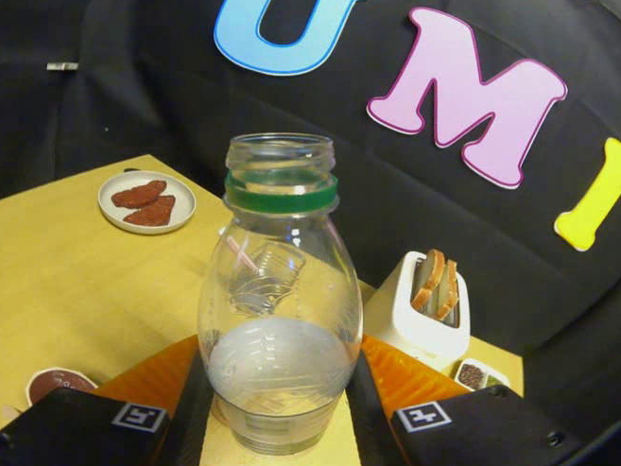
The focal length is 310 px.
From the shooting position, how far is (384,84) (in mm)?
494

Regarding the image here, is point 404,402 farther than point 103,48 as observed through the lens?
No

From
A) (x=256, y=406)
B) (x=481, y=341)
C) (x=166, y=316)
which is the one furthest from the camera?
(x=481, y=341)

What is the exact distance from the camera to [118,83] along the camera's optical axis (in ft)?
2.113

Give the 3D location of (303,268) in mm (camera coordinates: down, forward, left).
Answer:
(12, 91, 2)

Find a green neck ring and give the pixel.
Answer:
(282, 198)

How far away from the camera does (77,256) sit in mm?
397

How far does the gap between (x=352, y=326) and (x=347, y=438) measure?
0.360 metres

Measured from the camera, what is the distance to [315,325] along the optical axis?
9.4 cm

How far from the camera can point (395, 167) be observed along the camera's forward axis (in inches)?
22.23

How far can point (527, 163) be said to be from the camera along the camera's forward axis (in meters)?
0.482

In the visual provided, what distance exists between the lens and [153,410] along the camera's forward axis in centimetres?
6.9

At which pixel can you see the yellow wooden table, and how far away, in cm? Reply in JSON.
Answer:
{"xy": [48, 284], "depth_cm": 32.6}

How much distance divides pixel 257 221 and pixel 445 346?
0.333m

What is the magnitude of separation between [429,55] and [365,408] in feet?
1.943

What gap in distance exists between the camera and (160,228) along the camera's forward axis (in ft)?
1.701

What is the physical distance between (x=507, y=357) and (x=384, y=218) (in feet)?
1.580

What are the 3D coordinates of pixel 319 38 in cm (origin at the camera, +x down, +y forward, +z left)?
(-41.8, 47.6, -2.6)
